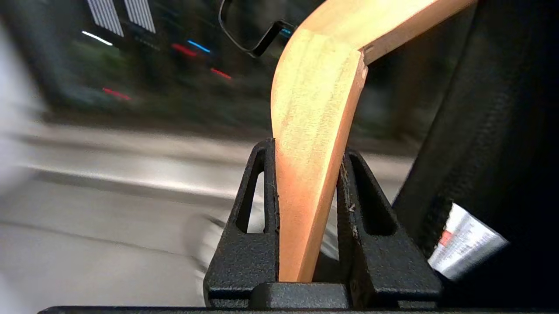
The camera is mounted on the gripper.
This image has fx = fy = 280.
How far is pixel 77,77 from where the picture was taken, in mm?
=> 1116 mm
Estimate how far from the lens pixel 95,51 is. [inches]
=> 40 in
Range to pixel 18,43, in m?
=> 1.10 m
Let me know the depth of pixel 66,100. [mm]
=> 1199 mm
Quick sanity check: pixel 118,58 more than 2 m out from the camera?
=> Nope
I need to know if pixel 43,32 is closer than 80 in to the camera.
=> Yep
